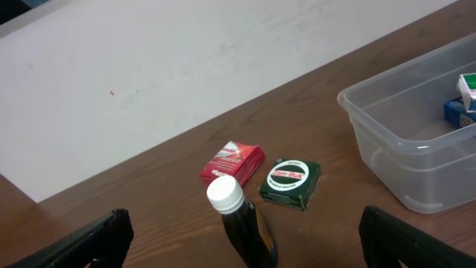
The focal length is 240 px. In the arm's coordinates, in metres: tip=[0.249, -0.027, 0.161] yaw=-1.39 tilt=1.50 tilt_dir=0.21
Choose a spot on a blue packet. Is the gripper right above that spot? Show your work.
Blue packet: pixel (462, 118)
Going straight down, the gripper lands: below the image
Gap right in the image ~ 0.224 m
Gap up in the image ~ 0.186 m
Image right, in the arm's axes = (cos(yaw), sin(yaw)) = (cos(-1.39), sin(-1.39)) = (0.180, -0.984)
Image up, in the arm's axes = (-sin(yaw), cos(yaw)) = (0.984, 0.180)
Move = gap right * image right + gap up * image up = 0.224 * (0.180, -0.984) + 0.186 * (0.984, 0.180) = (0.223, -0.187) m
Target = tip + move = (0.249, -0.027) + (0.223, -0.187) = (0.472, -0.214) m
Length of the move = sqrt(0.223**2 + (-0.187)**2) = 0.291 m
Lined up (within 0.02 m)? 0.291 >= 0.02, so no
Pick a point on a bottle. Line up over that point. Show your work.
Bottle: pixel (250, 238)
Going straight down, the gripper lands: below the image
Gap right in the image ~ -0.034 m
Gap up in the image ~ 0.078 m
Image right, in the arm's axes = (cos(yaw), sin(yaw)) = (cos(-1.39), sin(-1.39)) = (0.180, -0.984)
Image up, in the arm's axes = (-sin(yaw), cos(yaw)) = (0.984, 0.180)
Move = gap right * image right + gap up * image up = -0.034 * (0.180, -0.984) + 0.078 * (0.984, 0.180) = (0.071, 0.047) m
Target = tip + move = (0.249, -0.027) + (0.071, 0.047) = (0.320, 0.020) m
Length of the move = sqrt(0.071**2 + 0.047**2) = 0.085 m
Lined up before moving (within 0.02 m)? 0.085 >= 0.02, so no
